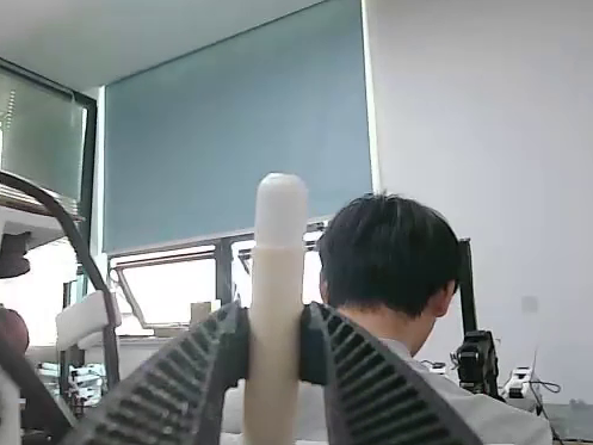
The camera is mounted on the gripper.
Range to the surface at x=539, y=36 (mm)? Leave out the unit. 2003
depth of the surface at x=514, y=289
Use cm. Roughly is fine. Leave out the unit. 188
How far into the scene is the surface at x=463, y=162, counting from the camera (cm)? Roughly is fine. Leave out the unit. 207
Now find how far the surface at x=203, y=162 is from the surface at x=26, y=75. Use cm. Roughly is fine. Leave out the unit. 122
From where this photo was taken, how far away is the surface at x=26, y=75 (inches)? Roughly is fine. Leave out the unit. 124
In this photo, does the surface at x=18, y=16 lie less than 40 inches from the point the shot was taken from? no
